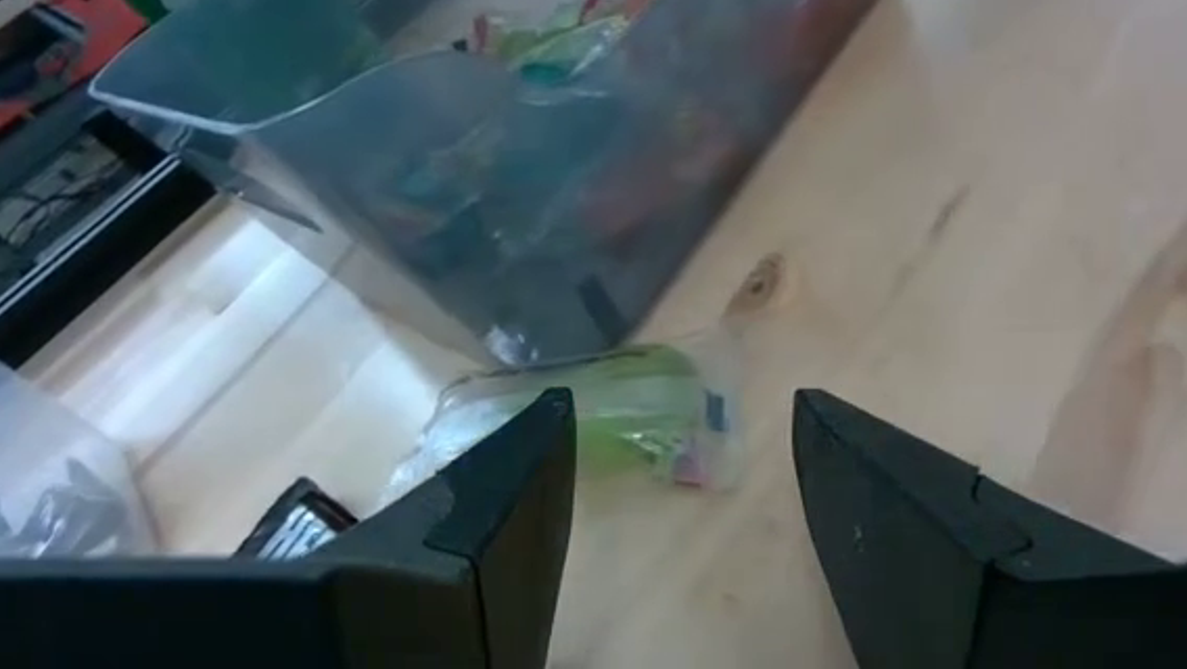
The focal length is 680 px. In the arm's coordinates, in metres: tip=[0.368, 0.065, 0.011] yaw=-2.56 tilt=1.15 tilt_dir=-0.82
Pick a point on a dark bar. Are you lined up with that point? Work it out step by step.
Dark bar: pixel (293, 519)
Going straight down, the gripper lands at: (719, 476)
Offset right in the picture ~ -0.094 m
Offset up in the picture ~ 0.005 m (measured parallel to the ground, though from here the point appears below the landing spot)
Picture right, in the arm's axes = (cos(yaw), sin(yaw)) = (cos(-2.56), sin(-2.56)) = (-0.836, -0.549)
Picture up, in the arm's axes = (-sin(yaw), cos(yaw)) = (0.549, -0.836)
Move = offset right * picture right + offset up * picture up = -0.094 * (-0.836, -0.549) + 0.005 * (0.549, -0.836) = (0.081, 0.047) m
Goal = tip + move = (0.368, 0.065) + (0.081, 0.047) = (0.449, 0.112) m
Length of the move = sqrt(0.081**2 + 0.047**2) = 0.094 m
Lined up (within 0.02 m)? 0.094 >= 0.02, so no
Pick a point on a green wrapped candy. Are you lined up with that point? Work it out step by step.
Green wrapped candy: pixel (600, 419)
Going straight down, the gripper lands at: (719, 476)
Offset right in the picture ~ -0.021 m
Offset up in the picture ~ 0.013 m
Picture right, in the arm's axes = (cos(yaw), sin(yaw)) = (cos(-2.56), sin(-2.56)) = (-0.836, -0.549)
Picture up, in the arm's axes = (-sin(yaw), cos(yaw)) = (0.549, -0.836)
Move = offset right * picture right + offset up * picture up = -0.021 * (-0.836, -0.549) + 0.013 * (0.549, -0.836) = (0.025, 0.001) m
Goal = tip + move = (0.368, 0.065) + (0.025, 0.001) = (0.393, 0.066) m
Length of the move = sqrt(0.025**2 + 0.001**2) = 0.025 m
Lined up (within 0.02 m)? 0.025 >= 0.02, so no
